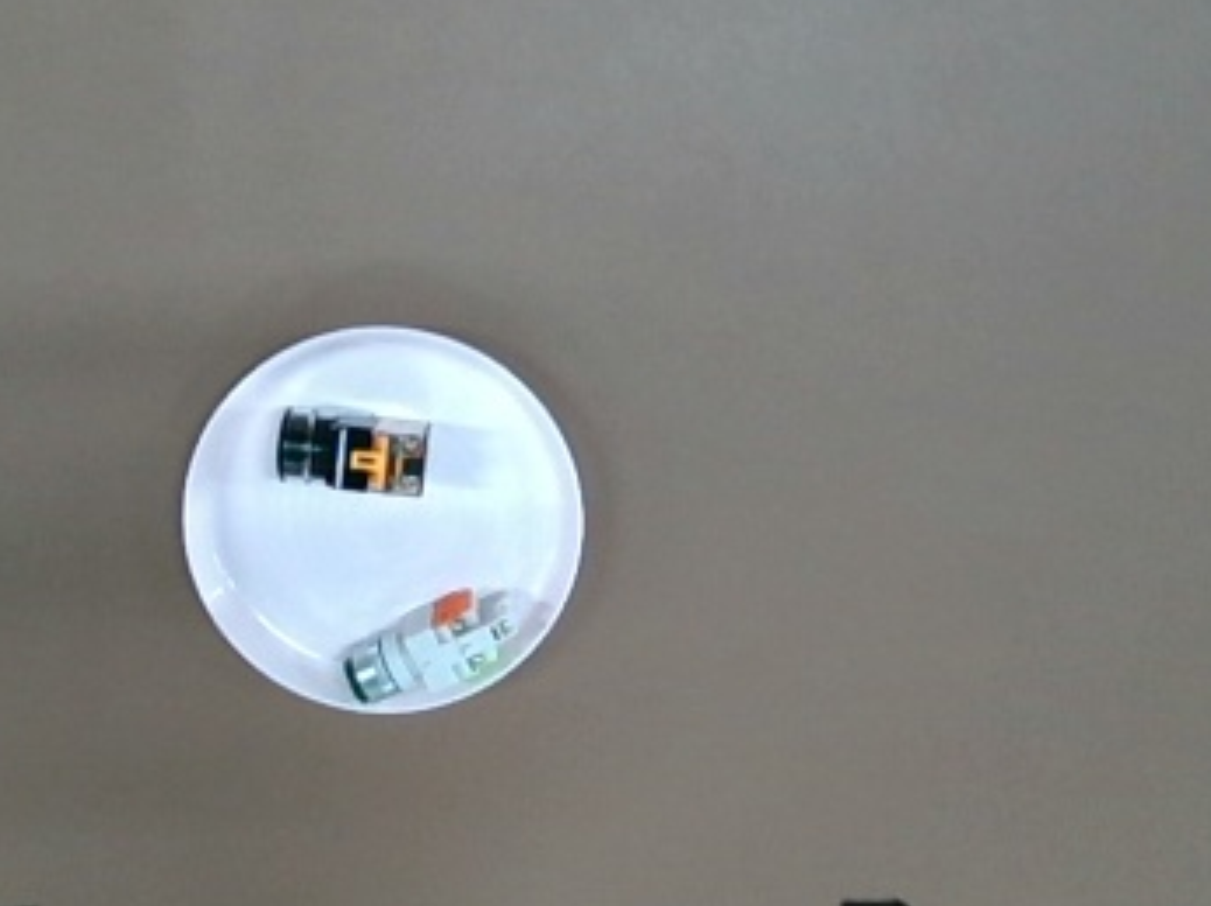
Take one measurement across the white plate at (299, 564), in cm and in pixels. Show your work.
True span ≈ 18.5 cm
Edge pixels: (183, 521), (582, 521)
Apparent span = 582 − 183 = 399 px
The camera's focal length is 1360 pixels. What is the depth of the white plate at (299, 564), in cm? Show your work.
Depth = focal length × true span ÷ apparent span = 1360 × 18.5 ÷ 399 = 63.1 cm
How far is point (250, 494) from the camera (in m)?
0.637
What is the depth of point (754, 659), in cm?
66.3
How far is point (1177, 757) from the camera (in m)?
0.678
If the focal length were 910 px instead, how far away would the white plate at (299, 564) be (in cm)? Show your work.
Depth = focal length × true span ÷ apparent span = 910 × 18.5 ÷ 399 = 42.2 cm
